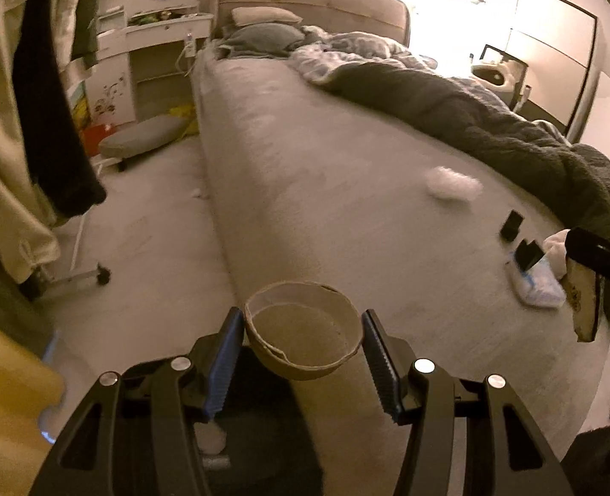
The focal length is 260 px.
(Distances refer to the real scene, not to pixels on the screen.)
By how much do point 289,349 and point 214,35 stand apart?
161.9 cm

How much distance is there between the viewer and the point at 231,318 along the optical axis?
0.10m

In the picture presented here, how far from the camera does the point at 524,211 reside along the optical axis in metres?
0.28

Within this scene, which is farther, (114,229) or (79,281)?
(114,229)

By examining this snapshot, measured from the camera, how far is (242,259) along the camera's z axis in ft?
1.23

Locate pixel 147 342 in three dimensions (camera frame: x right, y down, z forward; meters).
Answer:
(-0.373, 0.224, 0.511)

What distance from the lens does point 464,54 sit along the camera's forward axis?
1.42m

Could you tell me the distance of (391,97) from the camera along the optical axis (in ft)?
1.34

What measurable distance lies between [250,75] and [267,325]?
0.68 m

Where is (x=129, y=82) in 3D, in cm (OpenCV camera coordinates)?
(-96.3, -91.3, 98.2)

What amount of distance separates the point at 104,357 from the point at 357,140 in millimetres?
702

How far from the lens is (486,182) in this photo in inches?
12.52

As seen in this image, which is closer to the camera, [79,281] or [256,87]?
[256,87]

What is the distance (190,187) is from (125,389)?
0.95 meters

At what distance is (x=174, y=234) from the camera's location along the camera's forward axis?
2.426 feet

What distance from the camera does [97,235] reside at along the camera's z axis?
2.260 ft

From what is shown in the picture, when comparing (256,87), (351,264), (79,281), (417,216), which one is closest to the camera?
(351,264)

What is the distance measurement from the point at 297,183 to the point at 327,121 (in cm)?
17.2

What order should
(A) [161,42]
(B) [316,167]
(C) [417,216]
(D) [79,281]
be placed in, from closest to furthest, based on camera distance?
(C) [417,216] < (B) [316,167] < (D) [79,281] < (A) [161,42]

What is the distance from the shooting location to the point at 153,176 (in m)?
0.93

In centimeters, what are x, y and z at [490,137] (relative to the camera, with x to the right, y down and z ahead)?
(32.9, -19.5, 34.8)

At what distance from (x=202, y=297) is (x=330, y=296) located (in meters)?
0.56
